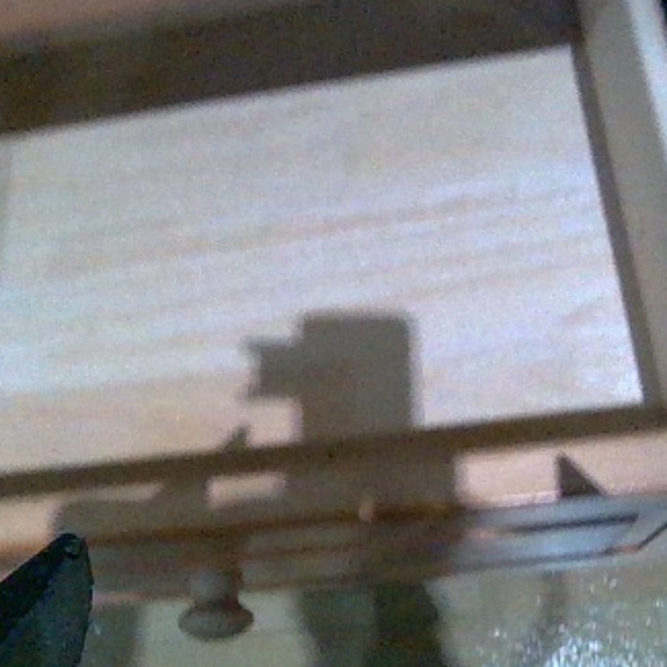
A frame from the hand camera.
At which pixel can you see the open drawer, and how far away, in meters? (x=661, y=290), 0.292 m
